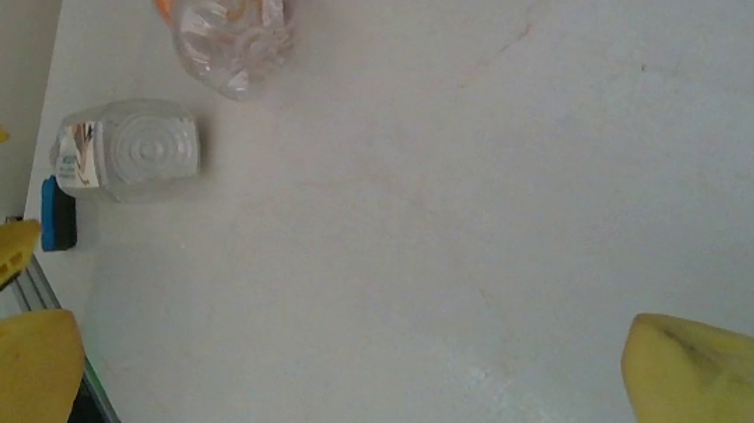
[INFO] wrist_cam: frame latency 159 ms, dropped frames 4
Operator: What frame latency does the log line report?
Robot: 159 ms
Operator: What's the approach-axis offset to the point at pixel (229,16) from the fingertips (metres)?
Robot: 0.184 meters
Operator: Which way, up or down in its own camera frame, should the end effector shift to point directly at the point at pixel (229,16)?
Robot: up
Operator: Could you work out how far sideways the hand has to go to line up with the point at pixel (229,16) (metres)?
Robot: 0.057 meters left
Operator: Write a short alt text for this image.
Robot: Clear plastic items and a small blue and black object lie on a pale surface between yellow gripper fingers.
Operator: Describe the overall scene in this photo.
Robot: A pale, lightly marked surface is seen from above, with a clear plastic container lying on its side and another crumpled-looking clear plastic item near the top edge. A small blue and black object sits at the left, close to the edge of the surface. Yellow gripper fingers show at the lower left and lower right.
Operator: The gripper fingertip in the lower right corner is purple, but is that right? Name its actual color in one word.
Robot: Yellow
